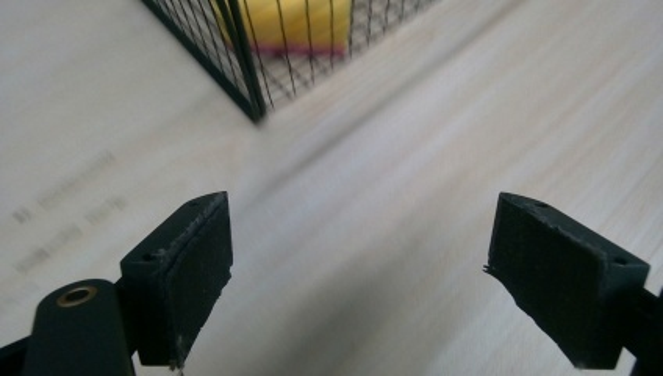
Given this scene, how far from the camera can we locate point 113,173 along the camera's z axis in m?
0.168

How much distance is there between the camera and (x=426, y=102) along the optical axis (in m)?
0.180

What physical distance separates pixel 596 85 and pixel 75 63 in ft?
0.968

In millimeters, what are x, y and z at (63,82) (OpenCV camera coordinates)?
(-153, -60, 192)

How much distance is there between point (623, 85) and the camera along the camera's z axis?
181 mm

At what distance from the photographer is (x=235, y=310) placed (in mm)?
142

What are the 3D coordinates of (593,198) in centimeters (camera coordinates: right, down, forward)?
(12.3, 0.5, 15.7)

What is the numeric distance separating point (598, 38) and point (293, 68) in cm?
17.7

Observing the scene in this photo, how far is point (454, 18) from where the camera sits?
204 millimetres

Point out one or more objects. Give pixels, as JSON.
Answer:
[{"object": "sponge", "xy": [283, 24]}]

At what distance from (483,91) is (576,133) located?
0.164 feet

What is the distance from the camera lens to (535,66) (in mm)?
187

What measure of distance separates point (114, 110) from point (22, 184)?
5.6 centimetres

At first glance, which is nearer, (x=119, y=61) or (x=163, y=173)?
(x=163, y=173)

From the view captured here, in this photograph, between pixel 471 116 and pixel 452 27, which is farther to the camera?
pixel 452 27

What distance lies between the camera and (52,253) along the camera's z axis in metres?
0.153

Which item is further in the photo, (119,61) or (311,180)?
(119,61)

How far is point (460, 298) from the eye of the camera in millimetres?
141
